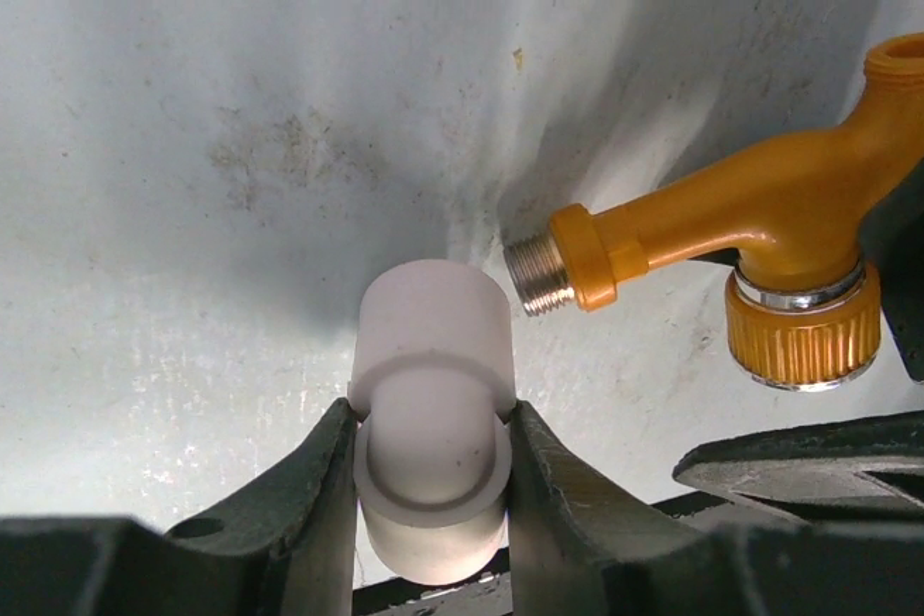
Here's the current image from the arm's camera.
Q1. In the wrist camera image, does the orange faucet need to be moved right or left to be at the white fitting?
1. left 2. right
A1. 1

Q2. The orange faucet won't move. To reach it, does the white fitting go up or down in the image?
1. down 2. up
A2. 2

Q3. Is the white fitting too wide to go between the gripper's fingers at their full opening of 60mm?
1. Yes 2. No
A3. 2

